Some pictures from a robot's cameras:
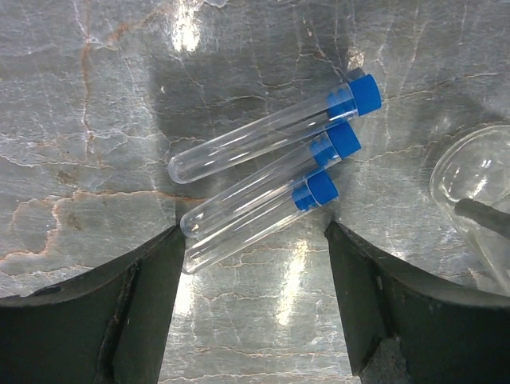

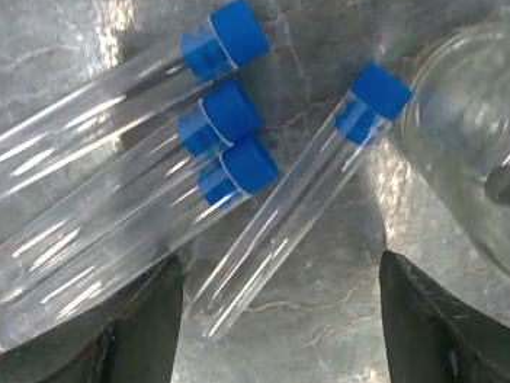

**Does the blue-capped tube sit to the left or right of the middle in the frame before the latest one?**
Right

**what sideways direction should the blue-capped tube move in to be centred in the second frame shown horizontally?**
Left

